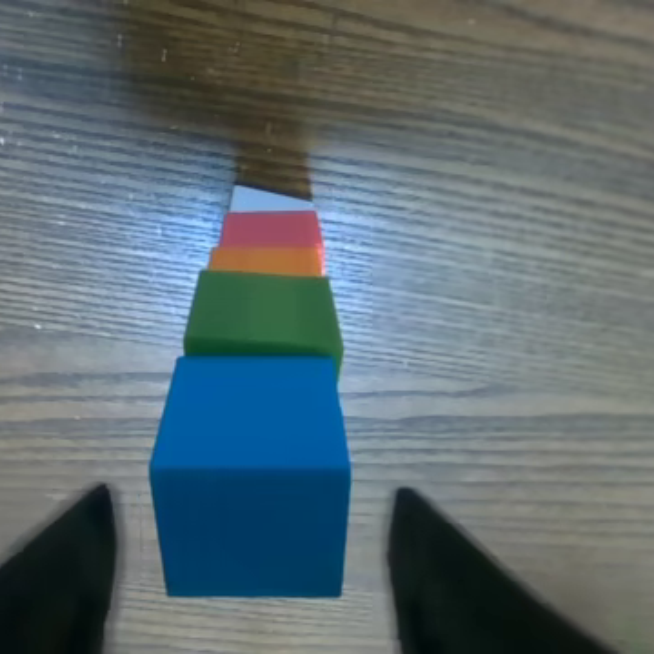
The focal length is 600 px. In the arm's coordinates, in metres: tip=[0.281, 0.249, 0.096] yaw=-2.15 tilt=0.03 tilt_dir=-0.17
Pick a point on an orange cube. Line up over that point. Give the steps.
Orange cube: pixel (295, 262)
Spot straight below the gripper: (255, 515)
Error right in the image: about 0.006 m
Error up in the image: about 0.029 m
Image right, in the arm's axes = (cos(yaw), sin(yaw)) = (cos(-2.15), sin(-2.15)) = (-0.547, -0.837)
Image up, in the arm's axes = (-sin(yaw), cos(yaw)) = (0.837, -0.547)
Move = error right * image right + error up * image up = 0.006 * (-0.547, -0.837) + 0.029 * (0.837, -0.547) = (0.021, -0.021) m
New position = tip + move = (0.281, 0.249) + (0.021, -0.021) = (0.302, 0.228) m
Length of the move = sqrt(0.021^2 + (-0.021)^2) = 0.030 m
Lined up to begin with (within 0.02 m)? 0.030 >= 0.02, so no
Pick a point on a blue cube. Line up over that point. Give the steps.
Blue cube: pixel (249, 456)
Spot straight below the gripper: (255, 515)
Error right in the image: about -0.001 m
Error up in the image: about 0.022 m
Image right, in the arm's axes = (cos(yaw), sin(yaw)) = (cos(-2.15), sin(-2.15)) = (-0.547, -0.837)
Image up, in the arm's axes = (-sin(yaw), cos(yaw)) = (0.837, -0.547)
Move = error right * image right + error up * image up = -0.001 * (-0.547, -0.837) + 0.022 * (0.837, -0.547) = (0.019, -0.011) m
New position = tip + move = (0.281, 0.249) + (0.019, -0.011) = (0.300, 0.238) m
Length of the move = sqrt(0.019^2 + (-0.011)^2) = 0.022 m
Lined up to begin with (within 0.02 m)? 0.022 >= 0.02, so no
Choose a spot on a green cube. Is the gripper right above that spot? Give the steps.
Green cube: pixel (262, 315)
Spot straight below the gripper: (255, 515)
Error right in the image: about 0.000 m
Error up in the image: about 0.027 m
Image right, in the arm's axes = (cos(yaw), sin(yaw)) = (cos(-2.15), sin(-2.15)) = (-0.547, -0.837)
Image up, in the arm's axes = (-sin(yaw), cos(yaw)) = (0.837, -0.547)
Move = error right * image right + error up * image up = 0.000 * (-0.547, -0.837) + 0.027 * (0.837, -0.547) = (0.023, -0.015) m
New position = tip + move = (0.281, 0.249) + (0.023, -0.015) = (0.304, 0.234) m
Length of the move = sqrt(0.023^2 + (-0.015)^2) = 0.027 m
Lined up (within 0.02 m)? 0.027 >= 0.02, so no
